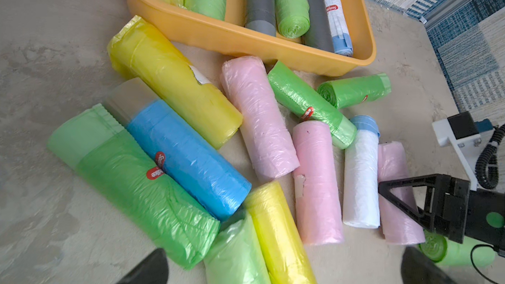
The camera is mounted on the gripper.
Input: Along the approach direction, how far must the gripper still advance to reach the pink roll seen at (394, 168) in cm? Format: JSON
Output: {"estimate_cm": 21.4}
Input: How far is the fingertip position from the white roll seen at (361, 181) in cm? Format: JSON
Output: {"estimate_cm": 24.1}
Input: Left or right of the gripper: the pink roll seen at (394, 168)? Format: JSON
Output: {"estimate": "right"}
